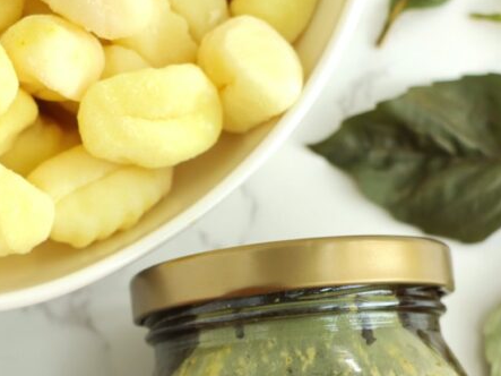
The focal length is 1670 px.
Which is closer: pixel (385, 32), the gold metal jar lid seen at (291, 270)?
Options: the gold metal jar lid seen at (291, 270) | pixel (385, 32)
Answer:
the gold metal jar lid seen at (291, 270)
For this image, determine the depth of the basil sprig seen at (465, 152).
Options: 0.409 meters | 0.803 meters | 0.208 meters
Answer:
0.409 meters
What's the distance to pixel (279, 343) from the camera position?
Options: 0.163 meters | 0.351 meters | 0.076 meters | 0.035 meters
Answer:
0.351 meters
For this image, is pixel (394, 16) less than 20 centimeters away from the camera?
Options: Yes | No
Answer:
No
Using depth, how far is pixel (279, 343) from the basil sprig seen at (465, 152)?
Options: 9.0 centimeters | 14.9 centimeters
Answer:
9.0 centimeters
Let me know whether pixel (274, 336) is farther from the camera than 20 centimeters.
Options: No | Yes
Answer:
Yes
